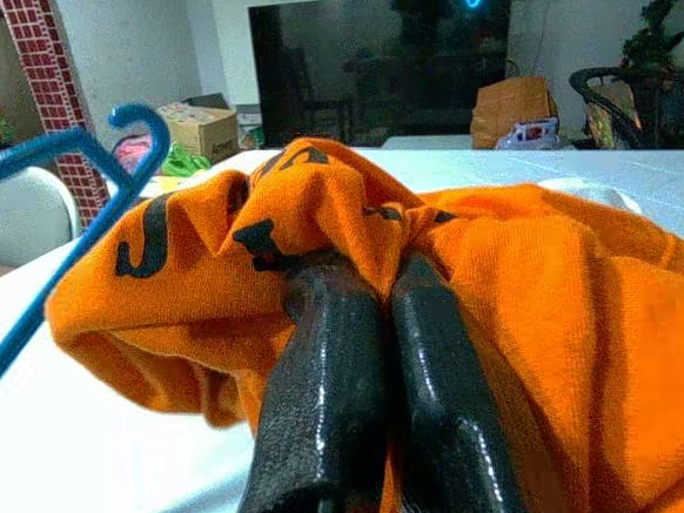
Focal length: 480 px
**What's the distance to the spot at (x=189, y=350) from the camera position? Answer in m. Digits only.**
0.107

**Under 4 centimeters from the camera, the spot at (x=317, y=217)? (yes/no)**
no

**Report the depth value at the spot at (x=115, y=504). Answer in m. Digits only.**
0.215

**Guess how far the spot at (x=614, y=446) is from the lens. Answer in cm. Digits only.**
7.5

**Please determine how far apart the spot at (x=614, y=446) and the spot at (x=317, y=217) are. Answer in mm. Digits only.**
66

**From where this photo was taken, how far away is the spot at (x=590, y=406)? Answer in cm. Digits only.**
7.7

